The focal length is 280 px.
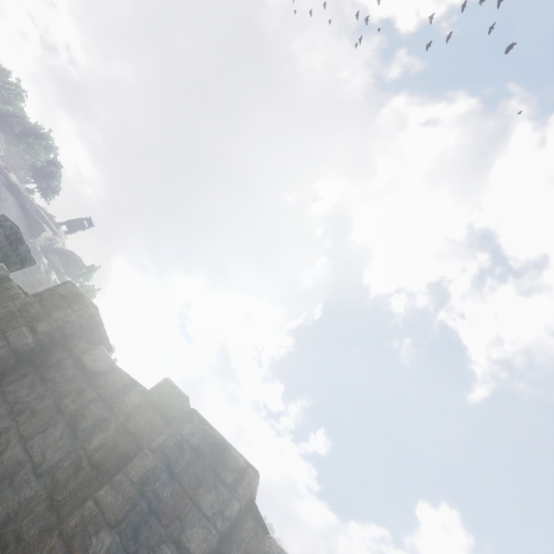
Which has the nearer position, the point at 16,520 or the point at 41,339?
the point at 16,520

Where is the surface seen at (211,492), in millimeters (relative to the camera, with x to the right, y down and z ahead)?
(-736, 2433, 3121)

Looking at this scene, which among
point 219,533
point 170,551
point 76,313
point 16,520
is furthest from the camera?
point 76,313

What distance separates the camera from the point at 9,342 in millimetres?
4508

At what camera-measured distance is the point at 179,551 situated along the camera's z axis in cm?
271

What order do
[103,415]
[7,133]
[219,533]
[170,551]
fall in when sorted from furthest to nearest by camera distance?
[7,133], [103,415], [219,533], [170,551]

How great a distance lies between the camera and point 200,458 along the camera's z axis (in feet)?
11.1

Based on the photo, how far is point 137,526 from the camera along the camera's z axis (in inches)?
111

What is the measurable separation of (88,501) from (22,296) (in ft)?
16.7

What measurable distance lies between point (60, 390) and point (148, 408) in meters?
1.45

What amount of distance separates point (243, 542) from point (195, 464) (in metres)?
0.97

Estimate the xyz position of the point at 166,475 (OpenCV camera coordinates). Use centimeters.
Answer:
(-128, 231, 321)

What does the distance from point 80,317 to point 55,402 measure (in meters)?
1.55

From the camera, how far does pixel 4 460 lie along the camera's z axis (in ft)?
11.6

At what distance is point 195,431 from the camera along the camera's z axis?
3.64 m

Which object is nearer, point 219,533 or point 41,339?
point 219,533

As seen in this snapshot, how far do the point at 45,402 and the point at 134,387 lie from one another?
1227 mm

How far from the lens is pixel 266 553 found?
301cm

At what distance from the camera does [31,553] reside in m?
2.62

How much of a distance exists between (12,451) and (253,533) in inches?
129

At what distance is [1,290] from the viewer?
6.15 m

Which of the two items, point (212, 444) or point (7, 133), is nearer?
point (212, 444)

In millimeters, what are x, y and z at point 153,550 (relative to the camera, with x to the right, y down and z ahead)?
(-1202, 2670, 2699)
